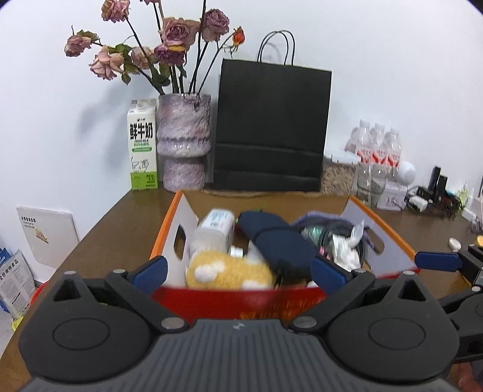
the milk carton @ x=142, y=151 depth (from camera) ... 517 mm
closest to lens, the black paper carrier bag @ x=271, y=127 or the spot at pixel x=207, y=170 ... The black paper carrier bag @ x=271, y=127
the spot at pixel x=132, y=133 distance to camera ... 492 mm
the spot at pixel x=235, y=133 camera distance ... 493 mm
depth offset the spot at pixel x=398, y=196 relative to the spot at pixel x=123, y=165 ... -105 mm
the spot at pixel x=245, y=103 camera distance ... 467 mm
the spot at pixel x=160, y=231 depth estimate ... 257 mm
